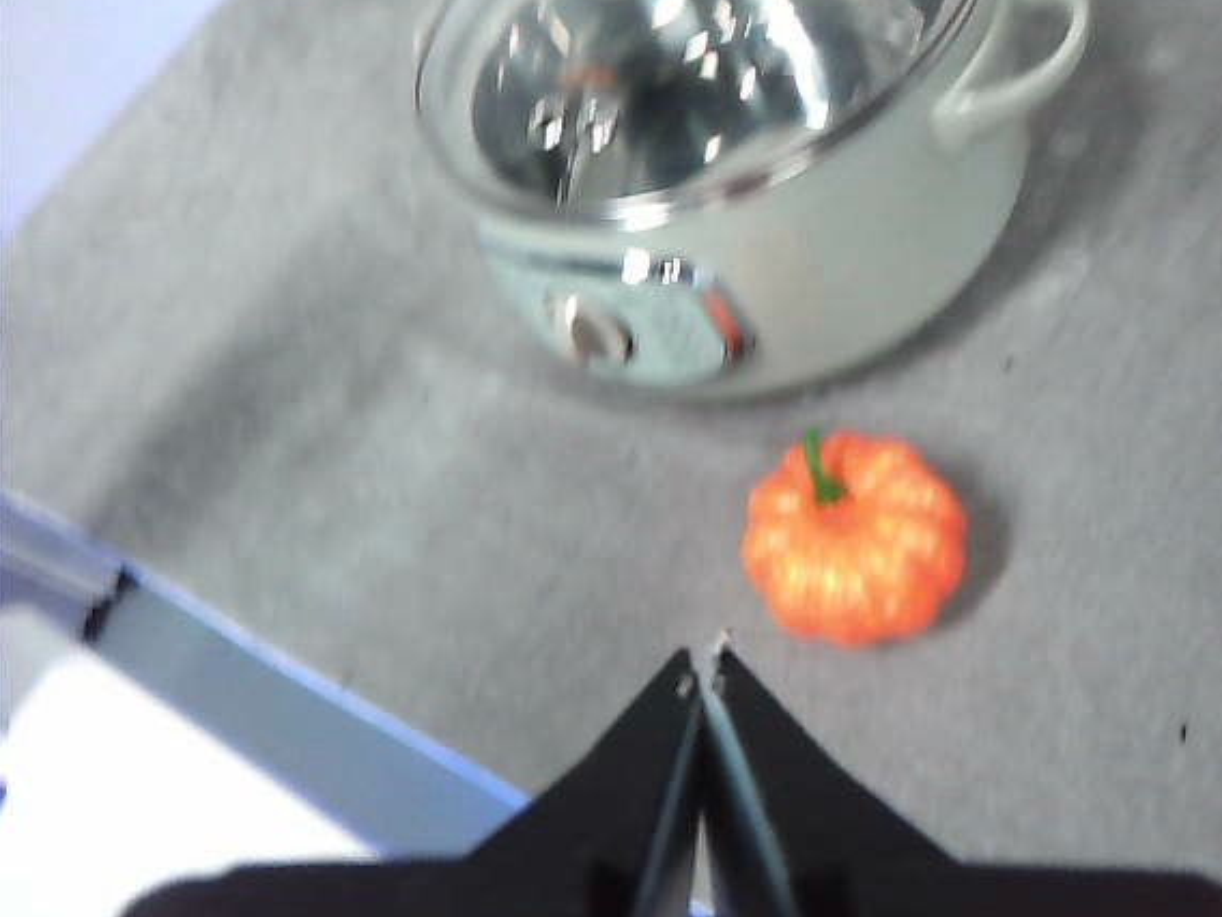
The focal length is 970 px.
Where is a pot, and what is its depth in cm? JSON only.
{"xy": [773, 209], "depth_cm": 33.2}
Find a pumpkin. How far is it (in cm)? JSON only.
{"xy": [855, 541], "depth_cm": 34.1}
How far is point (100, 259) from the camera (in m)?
0.696
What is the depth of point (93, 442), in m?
0.596
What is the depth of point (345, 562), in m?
0.483
